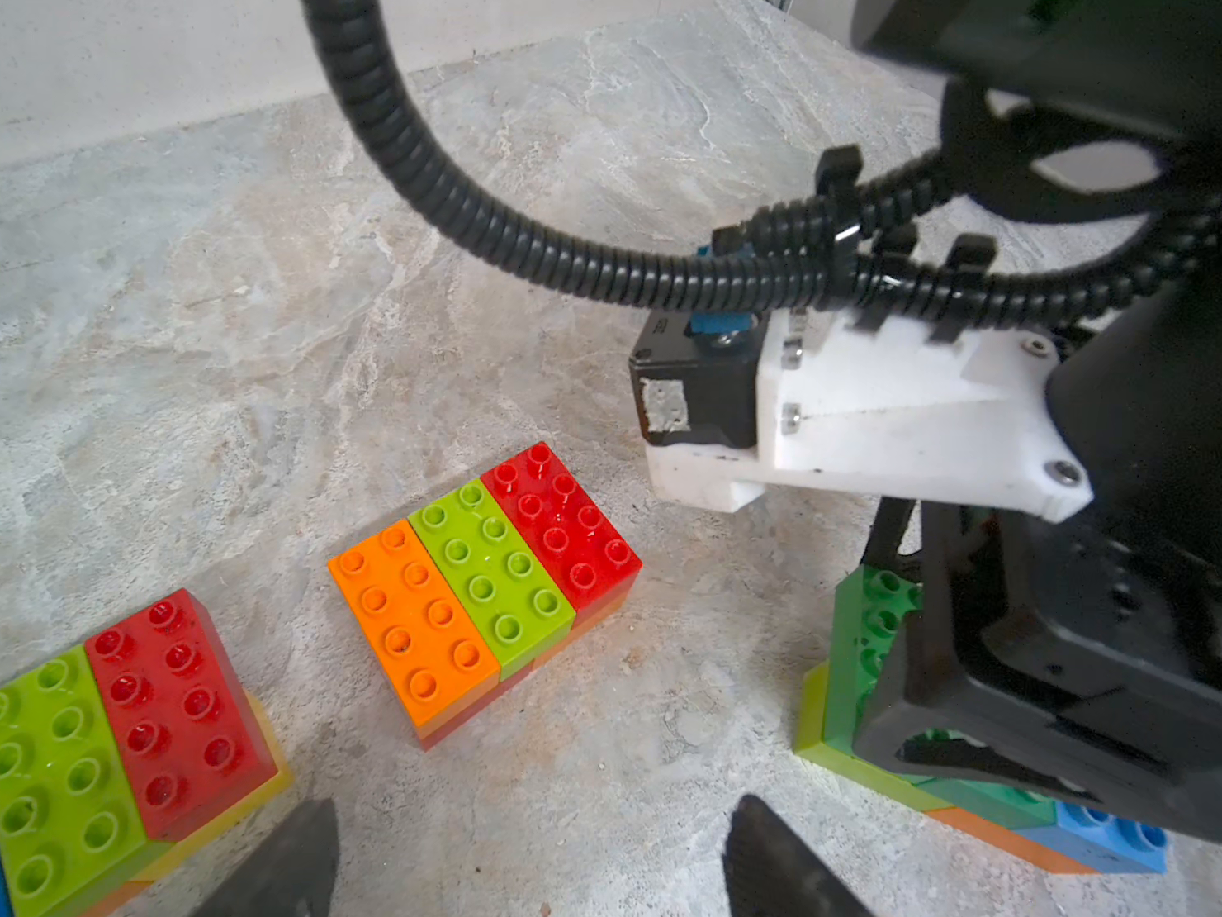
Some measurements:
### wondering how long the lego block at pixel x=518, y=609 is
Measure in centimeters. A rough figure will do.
Roughly 6cm.

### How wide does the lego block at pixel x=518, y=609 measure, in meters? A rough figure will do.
Roughly 0.03m.

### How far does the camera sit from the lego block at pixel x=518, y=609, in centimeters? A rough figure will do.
Roughly 19cm.

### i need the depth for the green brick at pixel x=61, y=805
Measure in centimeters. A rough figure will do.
Roughly 15cm.

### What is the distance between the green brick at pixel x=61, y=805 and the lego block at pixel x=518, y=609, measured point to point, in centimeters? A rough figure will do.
Roughly 14cm.

